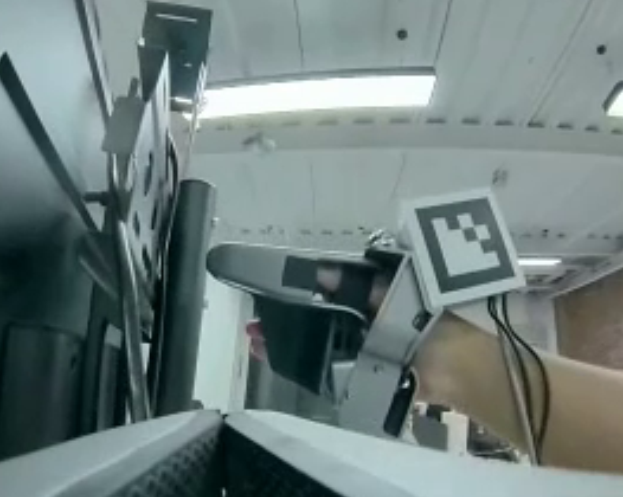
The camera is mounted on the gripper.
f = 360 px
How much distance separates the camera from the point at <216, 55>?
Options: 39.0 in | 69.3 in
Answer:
69.3 in
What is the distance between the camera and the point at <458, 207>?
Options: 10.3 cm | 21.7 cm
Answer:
21.7 cm
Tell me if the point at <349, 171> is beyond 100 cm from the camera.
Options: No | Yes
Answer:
Yes
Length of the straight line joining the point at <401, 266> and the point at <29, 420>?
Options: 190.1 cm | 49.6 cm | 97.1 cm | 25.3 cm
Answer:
25.3 cm
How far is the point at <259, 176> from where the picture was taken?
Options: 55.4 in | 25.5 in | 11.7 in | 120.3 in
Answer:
120.3 in
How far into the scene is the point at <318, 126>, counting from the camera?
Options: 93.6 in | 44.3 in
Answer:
93.6 in
